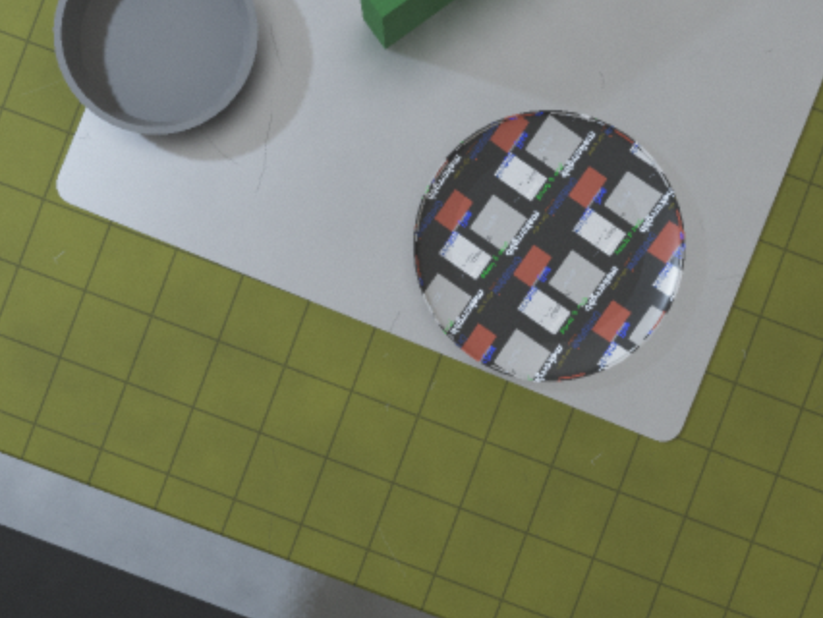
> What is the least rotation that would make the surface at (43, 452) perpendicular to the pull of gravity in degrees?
1°
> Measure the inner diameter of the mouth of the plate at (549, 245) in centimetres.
14 cm
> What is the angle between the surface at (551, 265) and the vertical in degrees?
90°
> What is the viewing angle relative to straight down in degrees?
1°
